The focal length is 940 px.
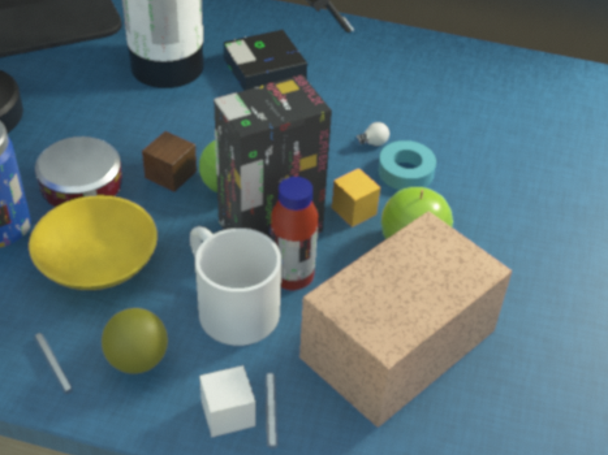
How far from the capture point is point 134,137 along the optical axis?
1052 millimetres

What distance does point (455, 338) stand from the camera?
811 millimetres

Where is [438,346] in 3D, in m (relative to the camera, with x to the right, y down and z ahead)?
(0.113, 0.101, 0.792)

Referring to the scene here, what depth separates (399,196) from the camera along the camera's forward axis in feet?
3.000

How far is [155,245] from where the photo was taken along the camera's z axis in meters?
0.898

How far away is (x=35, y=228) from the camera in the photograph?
907 mm

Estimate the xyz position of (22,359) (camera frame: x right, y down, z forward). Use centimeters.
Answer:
(-24.9, 11.7, 83.8)

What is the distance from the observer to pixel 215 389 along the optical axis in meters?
0.778

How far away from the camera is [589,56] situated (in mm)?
1270

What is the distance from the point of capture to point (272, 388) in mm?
816

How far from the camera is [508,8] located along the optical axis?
4.114 feet

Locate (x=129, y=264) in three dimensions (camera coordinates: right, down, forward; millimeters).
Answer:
(-169, 36, 913)
